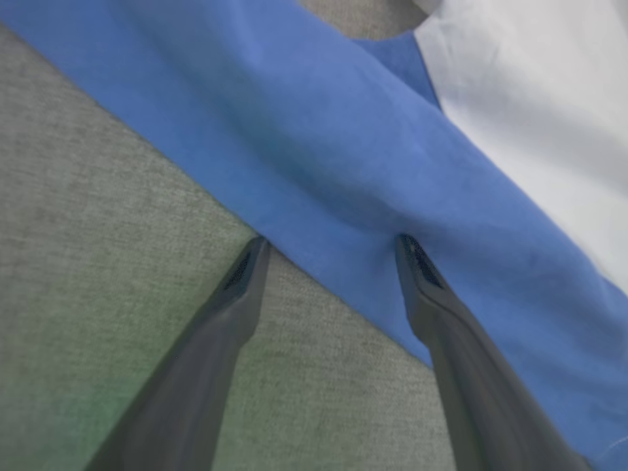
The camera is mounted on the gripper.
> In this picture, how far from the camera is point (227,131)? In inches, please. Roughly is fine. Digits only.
4
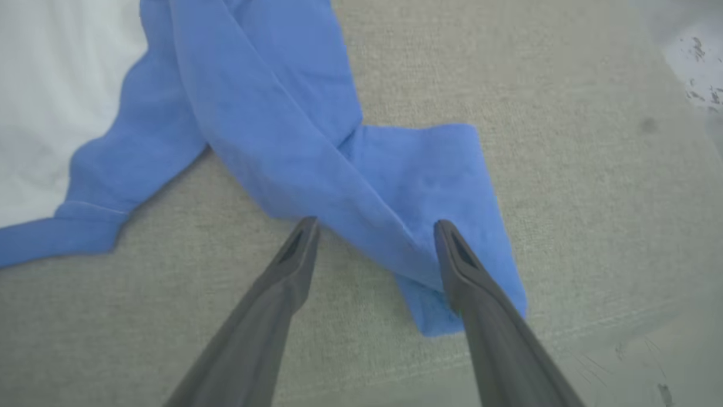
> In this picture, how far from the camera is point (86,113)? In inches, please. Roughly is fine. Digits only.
6
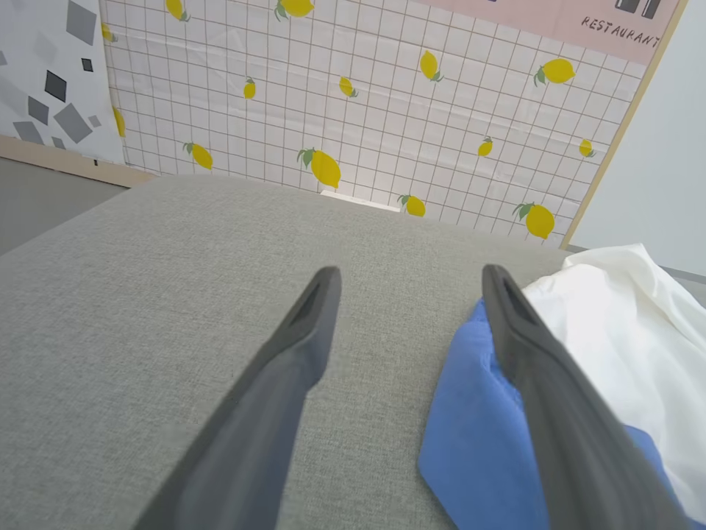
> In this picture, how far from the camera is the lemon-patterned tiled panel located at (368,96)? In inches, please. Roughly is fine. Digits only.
33
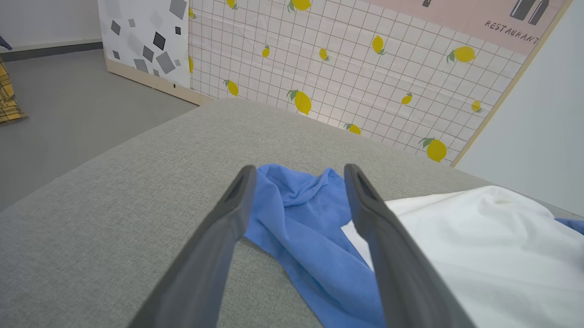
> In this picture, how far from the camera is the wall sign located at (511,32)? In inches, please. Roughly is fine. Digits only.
26
